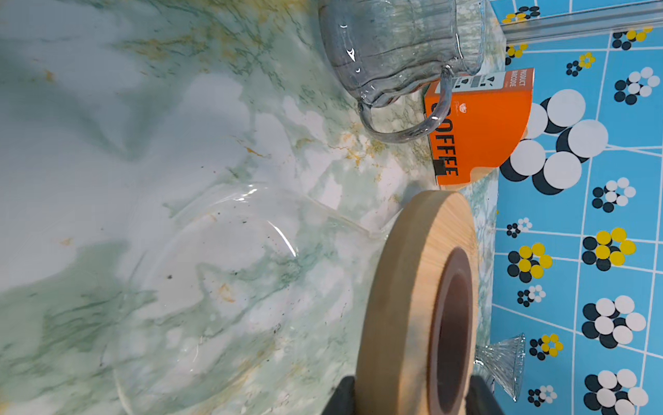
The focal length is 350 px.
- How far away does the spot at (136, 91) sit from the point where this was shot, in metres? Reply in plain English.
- The spot at (136, 91) sits 0.16 metres from the camera.
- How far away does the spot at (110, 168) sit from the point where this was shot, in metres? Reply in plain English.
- The spot at (110, 168) sits 0.16 metres from the camera.
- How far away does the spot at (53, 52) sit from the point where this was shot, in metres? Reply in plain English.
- The spot at (53, 52) sits 0.14 metres from the camera.
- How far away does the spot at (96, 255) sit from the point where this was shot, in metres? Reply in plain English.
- The spot at (96, 255) sits 0.16 metres from the camera.
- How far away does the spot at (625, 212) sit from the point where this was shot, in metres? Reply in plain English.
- The spot at (625, 212) sits 0.60 metres from the camera.
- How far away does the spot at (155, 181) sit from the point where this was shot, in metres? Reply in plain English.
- The spot at (155, 181) sits 0.17 metres from the camera.
